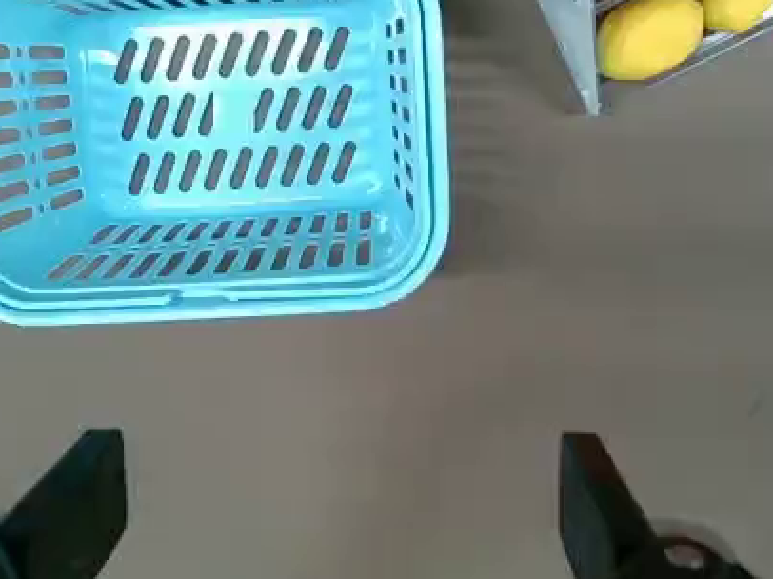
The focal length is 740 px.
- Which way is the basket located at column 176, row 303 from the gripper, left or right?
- left
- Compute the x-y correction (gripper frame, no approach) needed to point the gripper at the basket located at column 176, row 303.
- left 12.9 centimetres, then down 5.1 centimetres
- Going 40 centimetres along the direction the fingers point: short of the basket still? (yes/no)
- no
